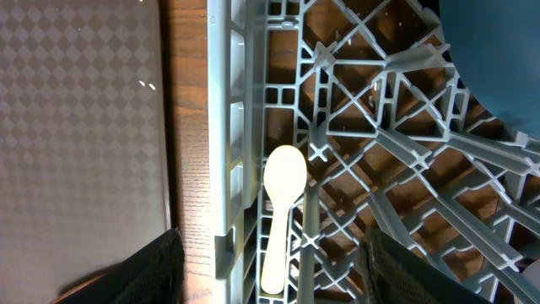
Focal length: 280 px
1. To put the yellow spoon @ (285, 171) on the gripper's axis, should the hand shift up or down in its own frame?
down
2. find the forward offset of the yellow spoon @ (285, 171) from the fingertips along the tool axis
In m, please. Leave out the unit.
0.111
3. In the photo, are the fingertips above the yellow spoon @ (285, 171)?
no
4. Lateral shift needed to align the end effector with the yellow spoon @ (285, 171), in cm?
right 1.3
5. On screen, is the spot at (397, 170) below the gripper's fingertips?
no
